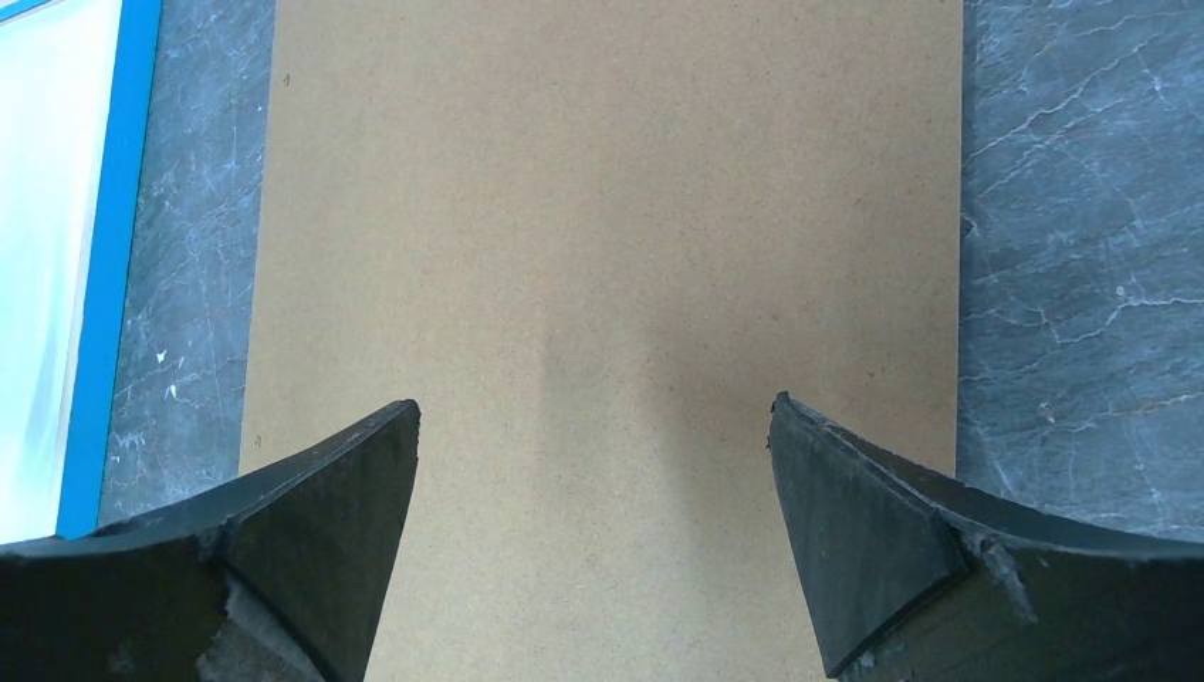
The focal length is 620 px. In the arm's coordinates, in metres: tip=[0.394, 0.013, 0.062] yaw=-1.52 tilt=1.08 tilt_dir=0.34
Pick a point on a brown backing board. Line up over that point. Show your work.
Brown backing board: at (608, 233)
Spot straight below the gripper: (673, 412)
Gap right in the image ≈ -0.023 m
Gap up in the image ≈ 0.061 m
Image right, in the arm's axes = (cos(yaw), sin(yaw)) = (cos(-1.52), sin(-1.52)) = (0.051, -0.999)
Image up, in the arm's axes = (-sin(yaw), cos(yaw)) = (0.999, 0.051)
Move = gap right × image right + gap up × image up = -0.023 × (0.051, -0.999) + 0.061 × (0.999, 0.051) = (0.060, 0.026) m
Target = tip + move = (0.394, 0.013) + (0.060, 0.026) = (0.454, 0.039) m
Distance to move = √(0.060² + 0.026²) = 0.065 m
Already lined up (within 0.02 m)? 0.065 ≥ 0.02, so no
